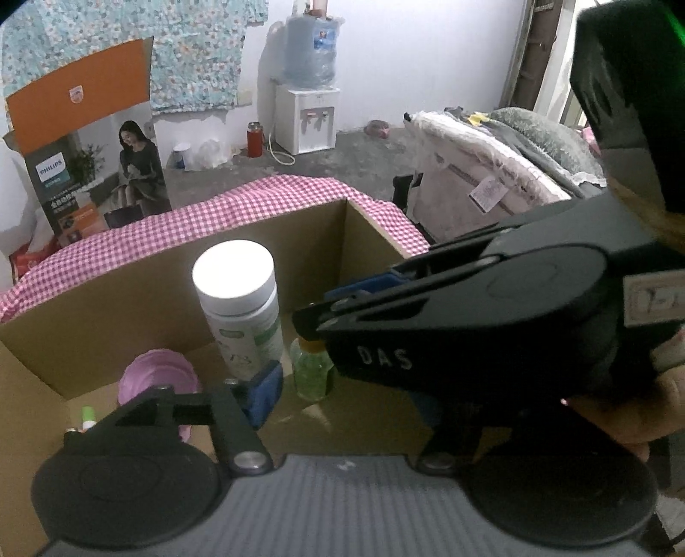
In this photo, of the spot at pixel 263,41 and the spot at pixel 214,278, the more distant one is the spot at pixel 263,41.
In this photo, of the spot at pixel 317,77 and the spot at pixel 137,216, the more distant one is the spot at pixel 317,77.
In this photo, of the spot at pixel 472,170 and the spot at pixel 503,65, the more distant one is the spot at pixel 503,65.
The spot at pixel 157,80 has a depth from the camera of 1.06 m.
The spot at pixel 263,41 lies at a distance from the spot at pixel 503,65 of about 1.93 m.
